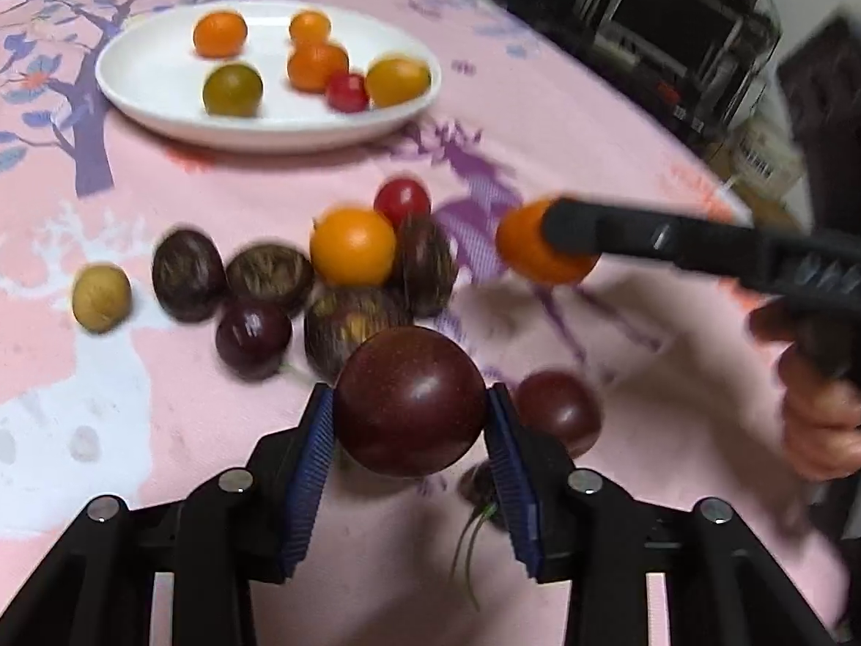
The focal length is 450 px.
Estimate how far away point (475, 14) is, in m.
0.56
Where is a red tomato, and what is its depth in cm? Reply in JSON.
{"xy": [401, 199], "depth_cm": 21.6}
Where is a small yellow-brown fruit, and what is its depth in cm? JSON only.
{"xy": [100, 298], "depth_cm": 14.4}
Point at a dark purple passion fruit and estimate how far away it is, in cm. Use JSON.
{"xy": [410, 400], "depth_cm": 10.7}
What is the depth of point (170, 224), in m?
0.20
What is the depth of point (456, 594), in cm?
12.7
